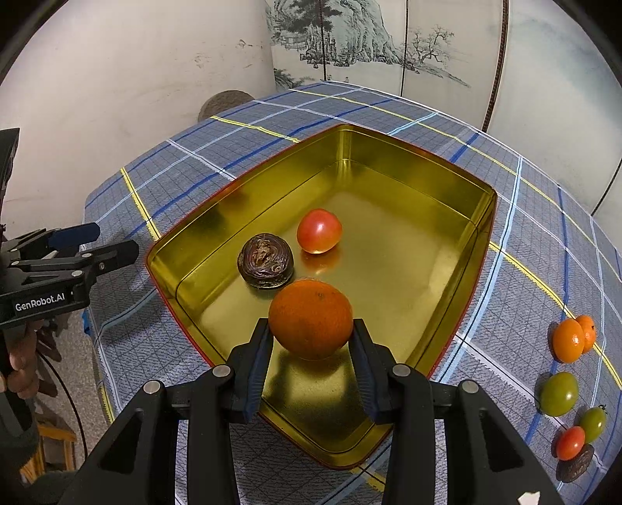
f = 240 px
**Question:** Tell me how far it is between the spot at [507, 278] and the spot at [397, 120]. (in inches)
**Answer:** 12.7 in

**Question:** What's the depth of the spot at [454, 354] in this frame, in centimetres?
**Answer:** 13.3 cm

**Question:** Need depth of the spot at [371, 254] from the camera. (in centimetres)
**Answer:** 18.3 cm

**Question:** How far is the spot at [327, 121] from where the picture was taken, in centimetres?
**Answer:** 34.2 cm

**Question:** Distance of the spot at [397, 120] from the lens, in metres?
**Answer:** 0.344 m

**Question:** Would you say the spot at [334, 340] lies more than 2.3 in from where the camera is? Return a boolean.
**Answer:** True

